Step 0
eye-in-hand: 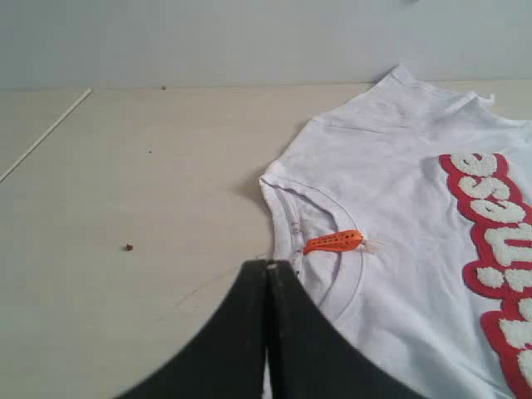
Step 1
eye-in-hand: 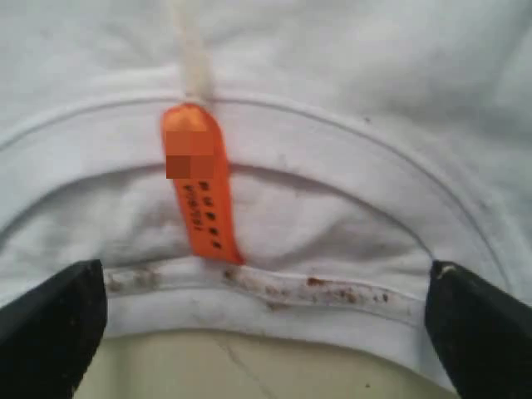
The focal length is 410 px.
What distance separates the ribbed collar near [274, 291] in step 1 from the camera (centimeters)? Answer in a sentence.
The ribbed collar near [274, 291] in step 1 sits about 13.2 cm away.
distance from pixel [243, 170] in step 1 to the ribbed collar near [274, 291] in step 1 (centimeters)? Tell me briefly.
Close to 4.1 cm.
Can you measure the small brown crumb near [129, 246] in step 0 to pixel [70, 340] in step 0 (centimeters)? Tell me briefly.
Best guess: 9.9 cm.
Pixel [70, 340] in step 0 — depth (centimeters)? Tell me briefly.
Somewhere near 30.7 cm.
